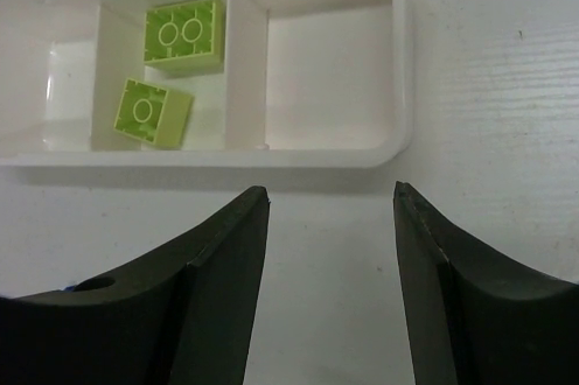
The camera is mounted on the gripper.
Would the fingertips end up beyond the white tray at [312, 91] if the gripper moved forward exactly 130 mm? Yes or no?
Yes.
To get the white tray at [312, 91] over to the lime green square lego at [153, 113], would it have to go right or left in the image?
Left.
